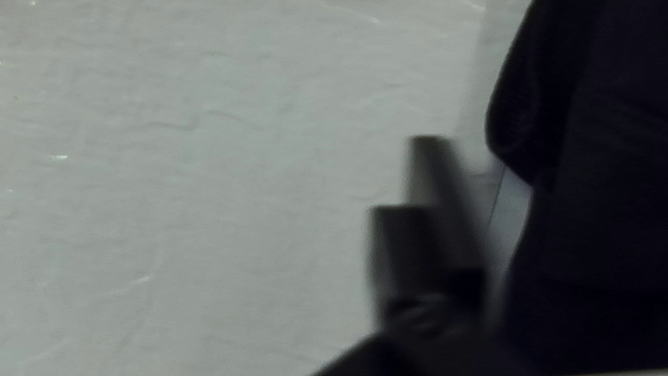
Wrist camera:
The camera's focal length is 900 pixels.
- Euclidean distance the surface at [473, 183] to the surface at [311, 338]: 0.049 m
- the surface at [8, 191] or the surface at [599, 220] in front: The surface at [599, 220]
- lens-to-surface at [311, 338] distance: 0.198 m
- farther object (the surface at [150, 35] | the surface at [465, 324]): The surface at [150, 35]
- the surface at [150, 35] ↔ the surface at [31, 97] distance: 0.028 m
